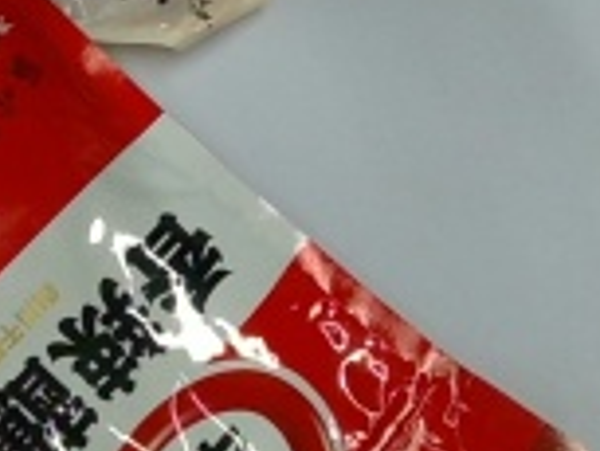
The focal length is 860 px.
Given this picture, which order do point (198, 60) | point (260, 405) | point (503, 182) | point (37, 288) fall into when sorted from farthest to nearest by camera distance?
point (503, 182) → point (198, 60) → point (260, 405) → point (37, 288)

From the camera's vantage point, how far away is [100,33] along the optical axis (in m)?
0.250

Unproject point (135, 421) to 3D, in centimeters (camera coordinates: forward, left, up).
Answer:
(22.5, 4.4, -5.2)

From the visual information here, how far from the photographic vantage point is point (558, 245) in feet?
0.947

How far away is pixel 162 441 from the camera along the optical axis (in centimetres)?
22.6

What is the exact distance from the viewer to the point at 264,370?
241 millimetres

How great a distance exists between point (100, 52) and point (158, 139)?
0.031 meters

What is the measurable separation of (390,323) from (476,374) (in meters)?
0.033

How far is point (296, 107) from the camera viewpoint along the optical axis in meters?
0.272

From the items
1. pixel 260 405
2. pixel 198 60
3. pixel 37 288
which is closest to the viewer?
pixel 37 288

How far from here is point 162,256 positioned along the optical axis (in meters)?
0.235

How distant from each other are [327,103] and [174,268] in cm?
7.8

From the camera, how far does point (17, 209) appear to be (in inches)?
8.61

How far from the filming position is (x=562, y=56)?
1.026 ft

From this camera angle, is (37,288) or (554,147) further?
(554,147)

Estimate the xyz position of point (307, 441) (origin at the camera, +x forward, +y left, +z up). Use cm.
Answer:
(24.0, -0.2, -6.1)

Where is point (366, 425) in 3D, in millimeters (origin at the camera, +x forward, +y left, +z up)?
(246, -19, -57)

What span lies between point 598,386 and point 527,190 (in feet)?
0.220

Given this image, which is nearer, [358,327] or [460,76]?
[358,327]

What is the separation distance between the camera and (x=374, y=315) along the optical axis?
25.7 centimetres

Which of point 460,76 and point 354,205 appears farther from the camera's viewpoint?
point 460,76

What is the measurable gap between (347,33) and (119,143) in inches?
3.60

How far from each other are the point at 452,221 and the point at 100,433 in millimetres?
129
